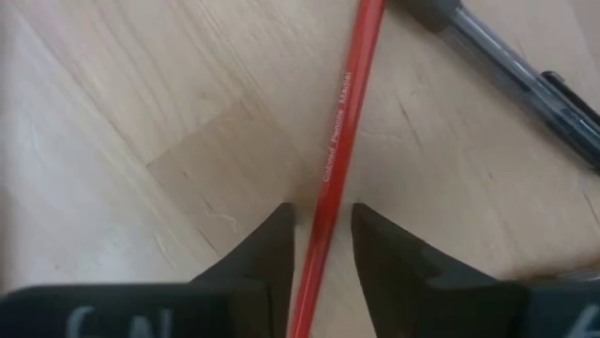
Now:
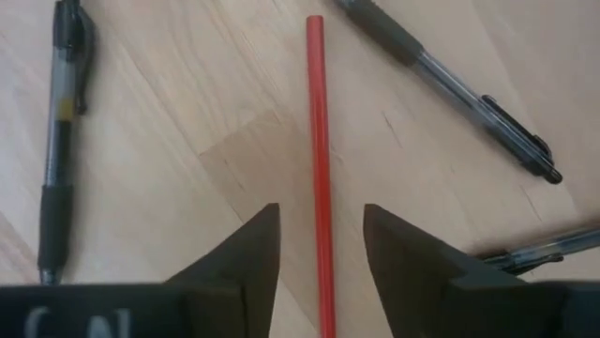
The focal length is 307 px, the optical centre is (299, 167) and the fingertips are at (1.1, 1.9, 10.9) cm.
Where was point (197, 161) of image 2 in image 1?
[146, 172]
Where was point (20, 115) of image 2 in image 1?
out of view
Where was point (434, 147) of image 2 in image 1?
[472, 144]
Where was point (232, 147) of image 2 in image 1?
[190, 154]
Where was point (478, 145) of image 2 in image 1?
[532, 140]
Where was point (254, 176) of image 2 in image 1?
[225, 191]
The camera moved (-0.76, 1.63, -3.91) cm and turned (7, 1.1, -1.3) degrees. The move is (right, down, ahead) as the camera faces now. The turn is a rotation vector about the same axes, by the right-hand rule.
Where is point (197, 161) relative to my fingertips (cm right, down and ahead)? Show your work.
Match in image 1: (146, 172)
Lens distortion: small
With the camera's turn undone = (146, 172) rotated by (-7, -1.1, 1.3) degrees = (137, 206)
Disparity in x = 137 - 197 = -60 px
Pixels from centre = 137 - 299 = -162 px
Depth = (focal length × move right - pixels from centre × move ahead) / disparity = (307 × (-0.76) - (-162) × (-3.91)) / (-60) = (-233.32 - 633.42) / (-60) = -866.74 / (-60) = 14.4 cm
Right of the camera = (x - centre x) × depth / focal length = (197 - 299) × 14.4 / 307 = -4.8 cm
Down from the camera = (y - centre y) × depth / focal length = (161 - 167) × 14.4 / 307 = -0.3 cm
Offset = (right, down, depth) - fingertips = (-4.8, -0.3, 14.4) - (1.1, 1.9, 10.9) = (-5.9, -2.2, 3.5) cm
Is that point where the fingertips would close? no
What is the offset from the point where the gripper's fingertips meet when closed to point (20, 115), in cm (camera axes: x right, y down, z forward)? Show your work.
Match in image 1: out of view, so can't triangulate
Estimated depth ≈ 14.0 cm
Right of the camera ≈ -12.9 cm
Down from the camera ≈ -2.4 cm
Offset = (right, down, depth) - fingertips = (-12.9, -2.4, 14.0) - (1.1, 1.9, 10.9) = (-14.0, -4.3, 3.1) cm
Is that point where the fingertips would close? no
